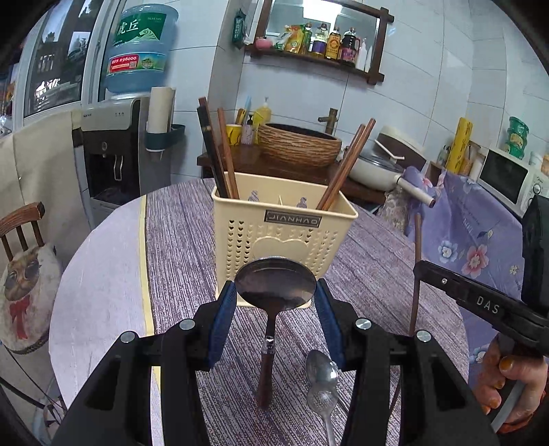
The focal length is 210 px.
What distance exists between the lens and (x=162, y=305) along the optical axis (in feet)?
0.768

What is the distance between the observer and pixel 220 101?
83.0 centimetres

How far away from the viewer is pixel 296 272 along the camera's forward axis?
11.3 centimetres

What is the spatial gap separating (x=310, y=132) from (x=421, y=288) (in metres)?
0.928

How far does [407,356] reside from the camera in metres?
0.060

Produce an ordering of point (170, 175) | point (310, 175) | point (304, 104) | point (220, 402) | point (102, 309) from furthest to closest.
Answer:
point (304, 104), point (170, 175), point (310, 175), point (102, 309), point (220, 402)

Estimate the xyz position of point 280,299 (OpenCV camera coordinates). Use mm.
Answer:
(3, 38, 113)

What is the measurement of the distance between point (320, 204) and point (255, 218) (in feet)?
0.311

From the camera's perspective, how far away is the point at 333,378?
18.9 cm

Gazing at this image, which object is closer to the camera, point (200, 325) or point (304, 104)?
point (200, 325)

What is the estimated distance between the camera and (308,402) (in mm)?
168

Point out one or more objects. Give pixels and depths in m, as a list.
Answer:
- ladle-shaped metal spoon (275, 283): 0.113 m
- purple-clothed round table (178, 240): 0.345 m
- small steel spoon (323, 377): 0.185 m
- cream utensil basket (283, 220): 0.191 m

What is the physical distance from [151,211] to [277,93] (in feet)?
3.209

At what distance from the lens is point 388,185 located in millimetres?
753

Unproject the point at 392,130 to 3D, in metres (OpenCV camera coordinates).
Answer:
(0.597, -0.510, 0.865)

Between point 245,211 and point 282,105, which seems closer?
point 245,211

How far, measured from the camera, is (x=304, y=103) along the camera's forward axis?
1013mm

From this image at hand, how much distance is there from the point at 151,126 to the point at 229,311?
72.6cm
